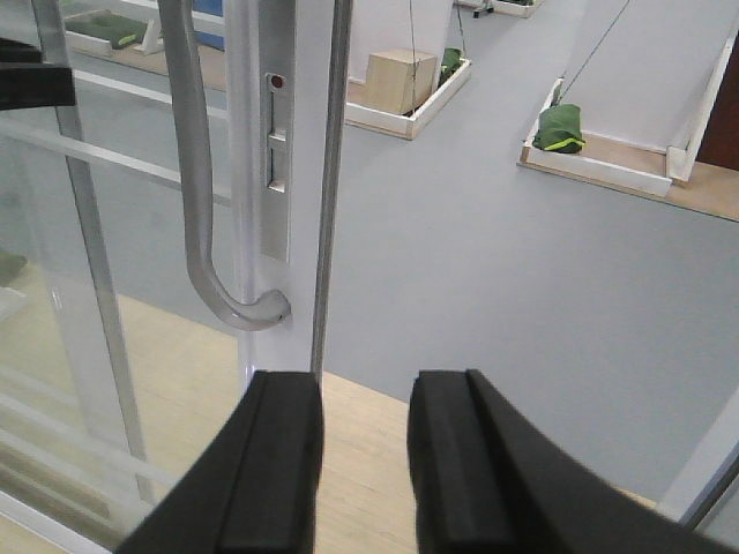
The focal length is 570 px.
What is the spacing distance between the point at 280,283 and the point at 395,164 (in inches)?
82.35

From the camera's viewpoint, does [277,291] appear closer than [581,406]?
Yes

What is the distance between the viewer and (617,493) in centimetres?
7.8

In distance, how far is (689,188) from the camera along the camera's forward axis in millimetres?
2584

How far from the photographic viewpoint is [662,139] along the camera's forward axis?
113.04 inches

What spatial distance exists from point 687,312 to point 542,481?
201.8cm

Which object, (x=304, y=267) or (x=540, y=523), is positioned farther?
(x=304, y=267)

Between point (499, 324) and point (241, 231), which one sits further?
point (499, 324)

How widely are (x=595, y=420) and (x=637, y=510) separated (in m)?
1.490

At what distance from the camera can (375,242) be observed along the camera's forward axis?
77.37 inches

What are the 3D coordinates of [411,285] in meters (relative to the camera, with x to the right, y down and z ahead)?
(0.128, 0.090, 1.785)

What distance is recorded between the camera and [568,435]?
1368mm

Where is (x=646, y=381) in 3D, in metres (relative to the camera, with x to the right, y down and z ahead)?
(0.742, 0.337, 1.554)

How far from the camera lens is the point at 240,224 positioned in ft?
1.465

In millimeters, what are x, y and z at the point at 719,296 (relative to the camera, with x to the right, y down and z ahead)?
(1171, 132, 1934)

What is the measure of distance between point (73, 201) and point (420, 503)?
1.711 feet

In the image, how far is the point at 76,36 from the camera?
461 mm

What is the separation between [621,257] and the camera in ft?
6.781

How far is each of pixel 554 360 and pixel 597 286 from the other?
44.4 cm

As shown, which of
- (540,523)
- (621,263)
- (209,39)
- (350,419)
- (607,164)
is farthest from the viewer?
(607,164)

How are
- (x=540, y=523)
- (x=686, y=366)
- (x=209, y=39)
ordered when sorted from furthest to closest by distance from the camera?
(x=686, y=366)
(x=209, y=39)
(x=540, y=523)

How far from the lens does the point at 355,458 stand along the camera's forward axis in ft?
4.040

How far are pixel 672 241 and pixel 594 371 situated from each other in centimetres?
92.1
